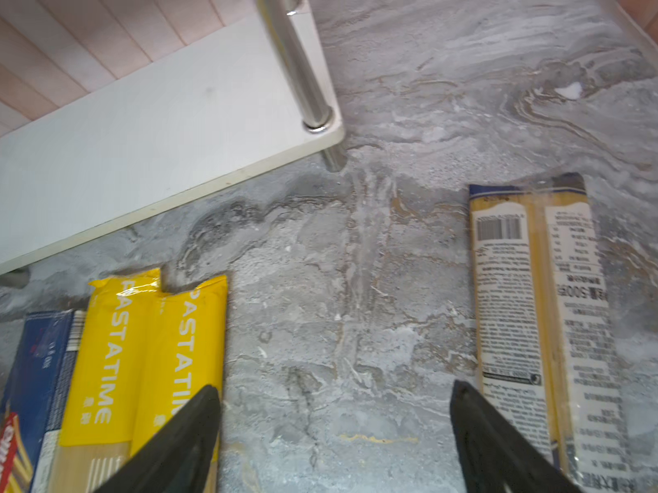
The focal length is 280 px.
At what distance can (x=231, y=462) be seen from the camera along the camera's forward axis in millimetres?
246

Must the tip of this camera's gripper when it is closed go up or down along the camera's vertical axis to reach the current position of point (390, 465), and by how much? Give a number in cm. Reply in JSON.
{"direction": "down", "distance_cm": 11.0}

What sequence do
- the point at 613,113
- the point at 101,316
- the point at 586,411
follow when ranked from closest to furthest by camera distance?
the point at 586,411 < the point at 613,113 < the point at 101,316

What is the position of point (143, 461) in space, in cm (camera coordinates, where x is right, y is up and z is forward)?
(-4.2, -4.6, 6.4)

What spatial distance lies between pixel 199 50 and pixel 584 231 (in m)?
0.424

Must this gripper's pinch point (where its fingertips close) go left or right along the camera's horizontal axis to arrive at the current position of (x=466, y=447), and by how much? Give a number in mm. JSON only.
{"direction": "right", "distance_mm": 43}

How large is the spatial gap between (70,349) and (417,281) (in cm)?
36.4

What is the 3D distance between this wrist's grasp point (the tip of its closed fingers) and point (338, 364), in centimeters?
15.9

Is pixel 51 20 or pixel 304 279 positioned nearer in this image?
pixel 304 279

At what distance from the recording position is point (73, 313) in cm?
30.4

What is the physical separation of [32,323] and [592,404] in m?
0.516

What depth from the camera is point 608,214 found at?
0.227m

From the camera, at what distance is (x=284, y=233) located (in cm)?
30.0

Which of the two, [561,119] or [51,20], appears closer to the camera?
[561,119]

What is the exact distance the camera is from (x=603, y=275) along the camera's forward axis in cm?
21.6

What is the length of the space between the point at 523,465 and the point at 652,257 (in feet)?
0.849

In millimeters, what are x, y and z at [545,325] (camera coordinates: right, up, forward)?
(153, -53, 194)

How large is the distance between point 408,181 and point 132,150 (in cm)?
30.3

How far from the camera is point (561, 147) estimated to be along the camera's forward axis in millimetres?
252

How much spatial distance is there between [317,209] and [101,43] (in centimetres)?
48.3

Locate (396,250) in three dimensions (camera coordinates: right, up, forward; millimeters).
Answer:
(64, -4, 263)

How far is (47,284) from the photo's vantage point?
37.2 cm

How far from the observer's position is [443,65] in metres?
0.310

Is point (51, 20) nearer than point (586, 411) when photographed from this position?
No

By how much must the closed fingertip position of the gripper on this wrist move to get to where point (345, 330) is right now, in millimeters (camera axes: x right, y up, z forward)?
(15, -24, 158)

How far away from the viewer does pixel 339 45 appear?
360 mm

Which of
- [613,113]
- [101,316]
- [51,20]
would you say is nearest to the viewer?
[613,113]
